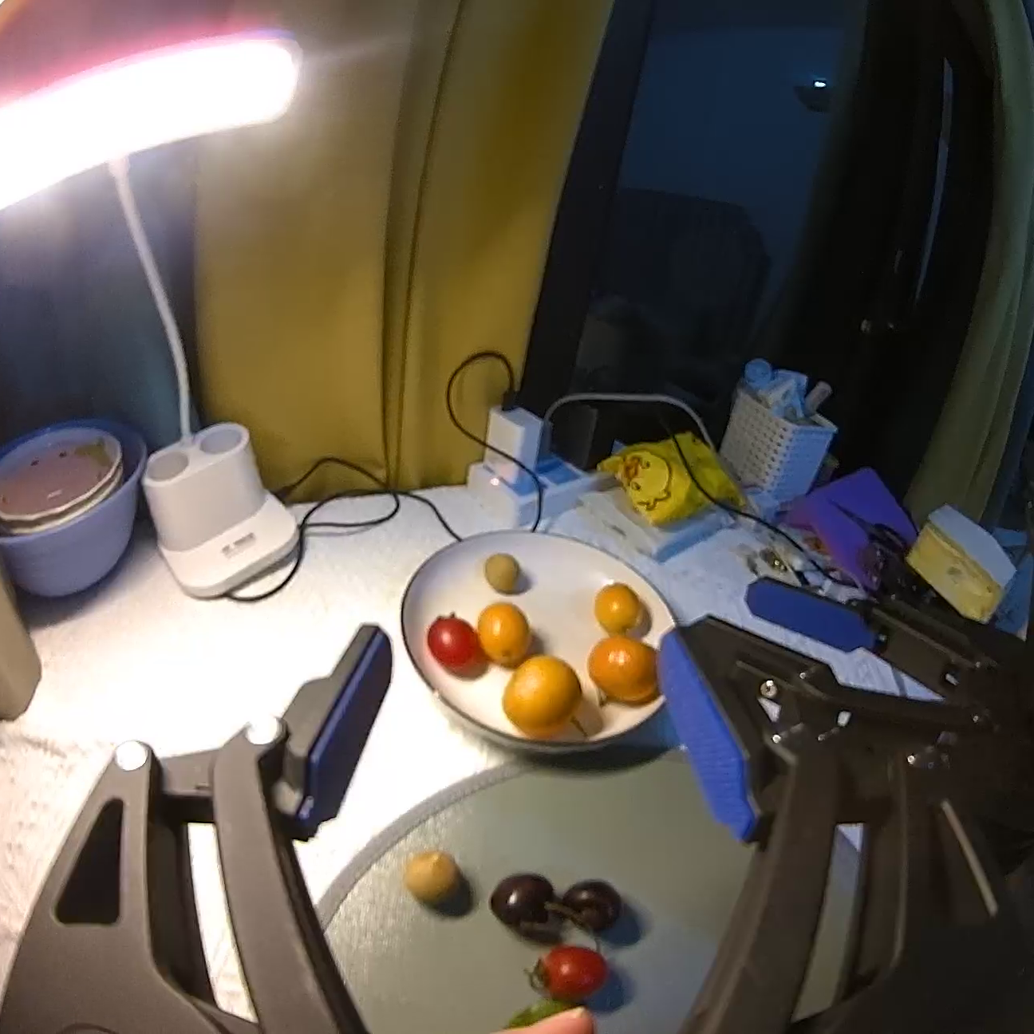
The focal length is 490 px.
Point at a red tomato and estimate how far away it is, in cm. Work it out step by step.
Location: (451, 639)
Endpoints: (444, 616), (463, 673)
Apparent size = sqrt((463 - 444)**2 + (673 - 616)**2) = 60 px
Real size ~ 3.5 cm
Depth = focal length * real size / apparent size = 490 * 3.5 / 60 = 28.6 cm
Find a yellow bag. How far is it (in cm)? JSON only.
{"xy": [655, 481], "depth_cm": 42.1}
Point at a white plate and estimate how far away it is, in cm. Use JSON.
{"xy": [562, 574], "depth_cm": 36.2}
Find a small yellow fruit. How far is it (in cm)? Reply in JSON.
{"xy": [545, 693], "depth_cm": 23.3}
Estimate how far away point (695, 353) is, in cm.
65.0
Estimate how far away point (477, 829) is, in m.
0.20
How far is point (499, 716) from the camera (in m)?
0.26
